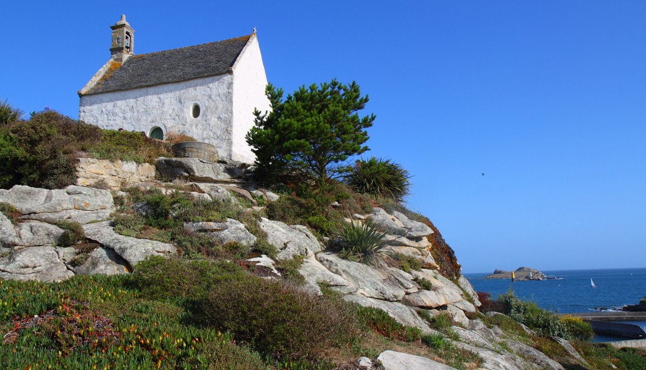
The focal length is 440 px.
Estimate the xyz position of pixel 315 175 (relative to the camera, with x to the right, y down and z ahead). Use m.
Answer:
(-0.29, -0.41, 18.44)

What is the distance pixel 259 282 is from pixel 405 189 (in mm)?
14515

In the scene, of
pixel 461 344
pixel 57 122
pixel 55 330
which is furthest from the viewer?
pixel 57 122

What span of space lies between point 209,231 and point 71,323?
20.2 ft

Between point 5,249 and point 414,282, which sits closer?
point 5,249

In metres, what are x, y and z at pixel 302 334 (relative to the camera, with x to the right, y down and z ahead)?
(-0.28, 2.08, 6.08)

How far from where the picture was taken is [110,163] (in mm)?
15891

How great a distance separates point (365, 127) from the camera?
62.0ft

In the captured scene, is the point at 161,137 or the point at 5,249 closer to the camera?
the point at 5,249

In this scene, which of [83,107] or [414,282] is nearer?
[414,282]

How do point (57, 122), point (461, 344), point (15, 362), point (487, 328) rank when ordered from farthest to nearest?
point (57, 122), point (487, 328), point (461, 344), point (15, 362)

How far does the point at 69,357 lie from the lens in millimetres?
5207

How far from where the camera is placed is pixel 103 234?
11.4 metres

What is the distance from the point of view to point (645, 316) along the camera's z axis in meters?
27.7

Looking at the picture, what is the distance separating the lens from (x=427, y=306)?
1252cm

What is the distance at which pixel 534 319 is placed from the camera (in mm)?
16141

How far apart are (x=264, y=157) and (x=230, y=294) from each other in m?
11.5

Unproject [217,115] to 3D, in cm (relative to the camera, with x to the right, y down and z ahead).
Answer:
(-523, -345, 2183)

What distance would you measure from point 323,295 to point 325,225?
7208 millimetres

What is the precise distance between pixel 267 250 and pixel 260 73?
1535 centimetres

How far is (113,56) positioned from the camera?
1052 inches

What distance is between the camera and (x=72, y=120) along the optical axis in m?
16.9

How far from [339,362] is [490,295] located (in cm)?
1507
